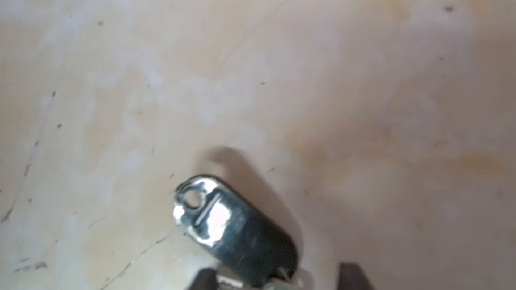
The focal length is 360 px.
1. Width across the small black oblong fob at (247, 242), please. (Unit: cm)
2.1
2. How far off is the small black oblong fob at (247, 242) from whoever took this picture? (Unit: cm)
12.1
